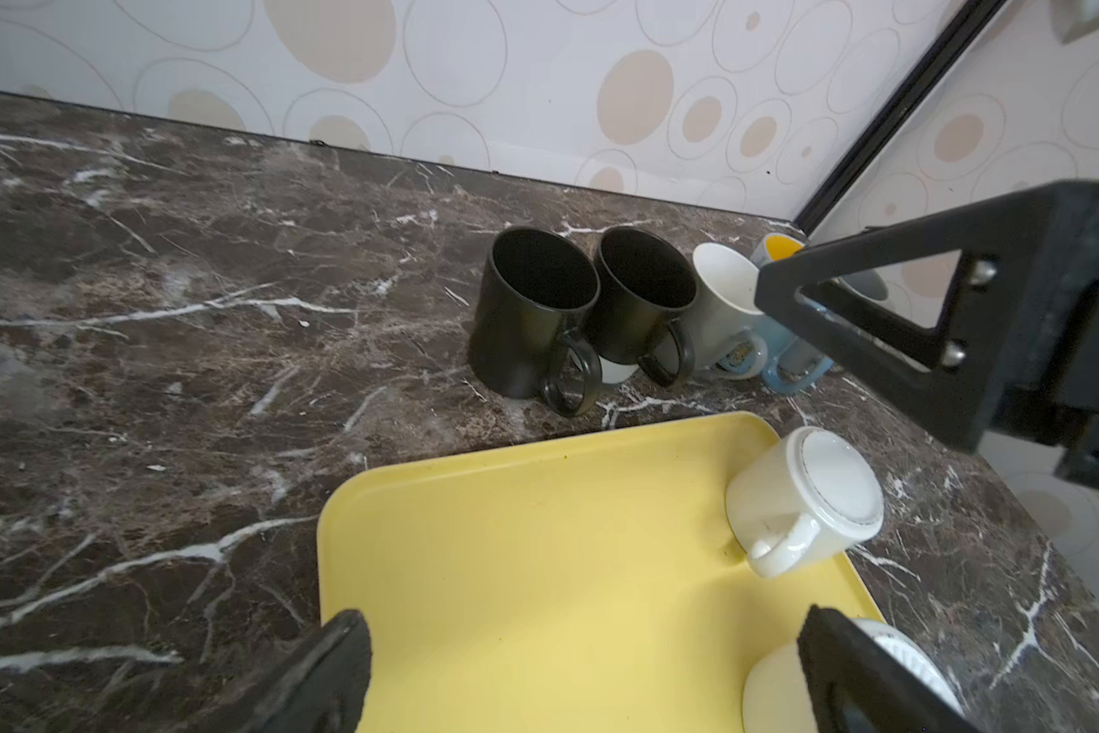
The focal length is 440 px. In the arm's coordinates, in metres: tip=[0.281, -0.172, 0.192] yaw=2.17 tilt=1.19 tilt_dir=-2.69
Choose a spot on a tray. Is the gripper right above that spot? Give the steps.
Tray: pixel (573, 614)
Where the gripper would land: (460, 723)
Error right in the picture ≈ 0.061 m
Error up in the picture ≈ 0.053 m
Picture right, in the arm's axes = (cos(yaw), sin(yaw)) = (cos(2.17), sin(2.17)) = (-0.564, 0.826)
Picture up, in the arm's axes = (-sin(yaw), cos(yaw)) = (-0.826, -0.564)
Move = error right × picture right + error up × picture up = 0.061 × (-0.564, 0.826) + 0.053 × (-0.826, -0.564) = (-0.078, 0.020) m
New position = tip + move = (0.281, -0.172) + (-0.078, 0.020) = (0.203, -0.152) m
Distance to move = √((-0.078)² + 0.020²) = 0.081 m
Lined up (within 0.02 m)? 0.081 ≥ 0.02, so no
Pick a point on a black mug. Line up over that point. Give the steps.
Black mug: pixel (538, 285)
Where the gripper would land: (460, 723)
Error right in the picture ≈ 0.007 m
Error up in the picture ≈ 0.268 m
Picture right, in the arm's axes = (cos(yaw), sin(yaw)) = (cos(2.17), sin(2.17)) = (-0.564, 0.826)
Picture up, in the arm's axes = (-sin(yaw), cos(yaw)) = (-0.826, -0.564)
Move = error right × picture right + error up × picture up = 0.007 × (-0.564, 0.826) + 0.268 × (-0.826, -0.564) = (-0.225, -0.145) m
New position = tip + move = (0.281, -0.172) + (-0.225, -0.145) = (0.056, -0.317) m
Distance to move = √((-0.225)² + (-0.145)²) = 0.268 m
Already lined up (within 0.02 m)? 0.268 ≥ 0.02, so no
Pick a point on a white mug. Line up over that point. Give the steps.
White mug: pixel (806, 495)
Where the gripper would land: (460, 723)
Error right in the picture ≈ 0.201 m
Error up in the picture ≈ 0.115 m
Picture right, in the arm's axes = (cos(yaw), sin(yaw)) = (cos(2.17), sin(2.17)) = (-0.564, 0.826)
Picture up, in the arm's axes = (-sin(yaw), cos(yaw)) = (-0.826, -0.564)
Move = error right × picture right + error up × picture up = 0.201 × (-0.564, 0.826) + 0.115 × (-0.826, -0.564) = (-0.208, 0.101) m
New position = tip + move = (0.281, -0.172) + (-0.208, 0.101) = (0.073, -0.071) m
Distance to move = √((-0.208)² + 0.101²) = 0.231 m
Already lined up (within 0.02 m)? 0.231 ≥ 0.02, so no
